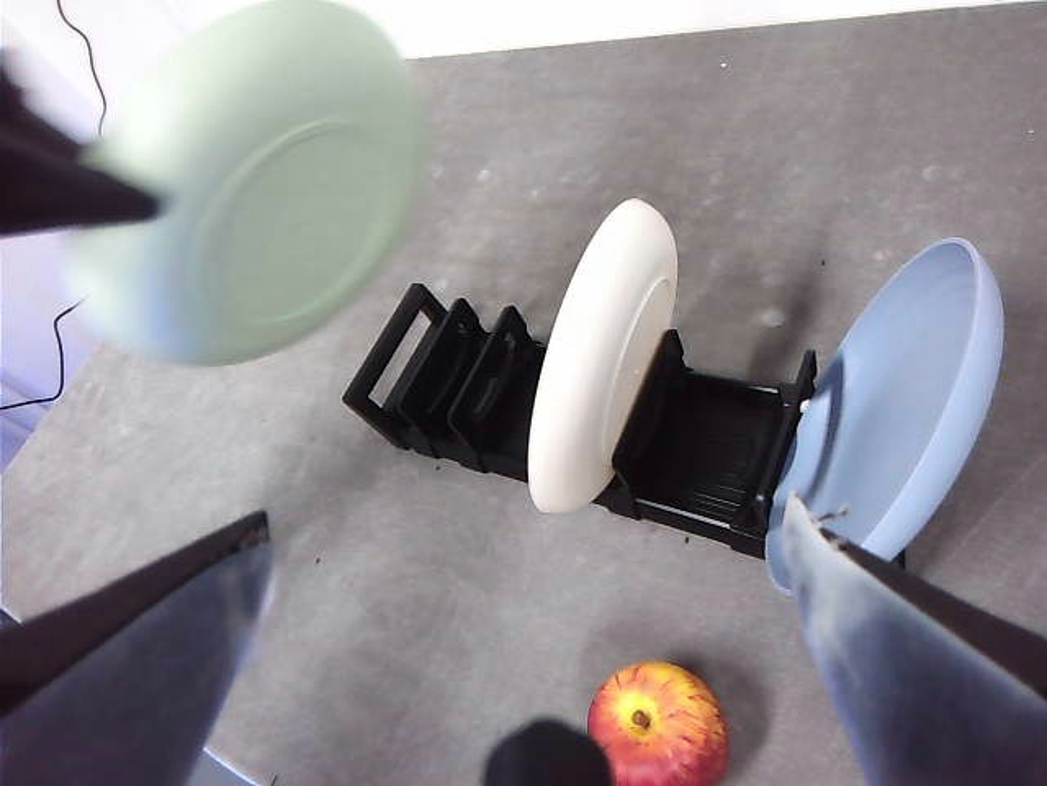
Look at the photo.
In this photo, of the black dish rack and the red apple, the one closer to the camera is the red apple.
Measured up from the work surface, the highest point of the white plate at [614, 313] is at 19.8cm.
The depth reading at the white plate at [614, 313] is 37.7cm.
